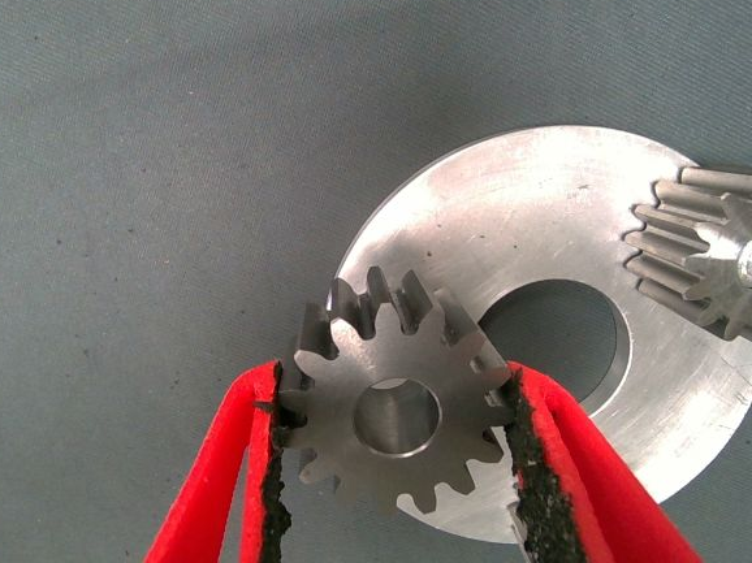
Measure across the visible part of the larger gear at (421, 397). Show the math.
Real span ≈ 3.8 cm
Endpoints: (297, 364), (508, 420)
Span in pixels = √((508 - 297)² + (420 - 364)²) = 218 px
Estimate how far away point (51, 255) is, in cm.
15.3
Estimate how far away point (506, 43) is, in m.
0.141
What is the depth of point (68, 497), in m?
0.174
